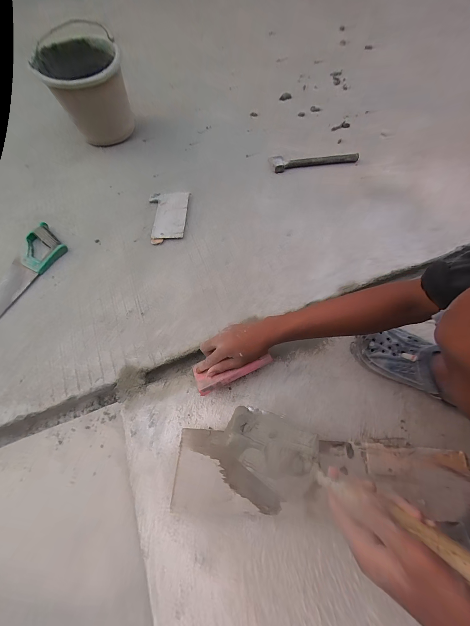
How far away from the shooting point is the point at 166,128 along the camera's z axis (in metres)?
0.793

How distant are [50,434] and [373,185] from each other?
104.5cm

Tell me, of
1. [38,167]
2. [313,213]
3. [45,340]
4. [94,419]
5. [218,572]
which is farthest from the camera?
[38,167]

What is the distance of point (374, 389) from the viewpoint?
47.4 cm

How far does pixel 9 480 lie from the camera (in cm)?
43.8

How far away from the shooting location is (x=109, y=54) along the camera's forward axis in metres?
0.695

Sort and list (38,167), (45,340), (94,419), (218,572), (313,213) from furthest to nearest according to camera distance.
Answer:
(38,167) > (313,213) > (45,340) > (94,419) > (218,572)

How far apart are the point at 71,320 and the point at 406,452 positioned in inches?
29.08

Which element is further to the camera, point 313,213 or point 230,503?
point 313,213

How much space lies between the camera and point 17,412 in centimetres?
48.2

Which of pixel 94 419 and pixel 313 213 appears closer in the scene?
pixel 94 419

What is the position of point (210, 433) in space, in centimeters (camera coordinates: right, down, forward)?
(-4.4, 21.7, 41.8)

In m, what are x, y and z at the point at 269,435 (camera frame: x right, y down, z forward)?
(0.052, 0.183, 0.348)

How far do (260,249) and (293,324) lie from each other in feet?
0.950

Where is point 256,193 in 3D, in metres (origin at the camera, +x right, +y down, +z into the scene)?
(0.062, -0.349, 0.682)

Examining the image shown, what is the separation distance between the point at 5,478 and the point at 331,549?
1.935ft

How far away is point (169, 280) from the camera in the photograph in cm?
59.7

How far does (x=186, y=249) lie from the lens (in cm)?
63.6

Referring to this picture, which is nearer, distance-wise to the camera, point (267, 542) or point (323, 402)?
point (267, 542)

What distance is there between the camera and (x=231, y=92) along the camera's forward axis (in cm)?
90.0

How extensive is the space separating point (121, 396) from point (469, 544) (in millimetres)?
603

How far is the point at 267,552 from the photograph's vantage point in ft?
1.207

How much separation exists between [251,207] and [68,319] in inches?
22.07
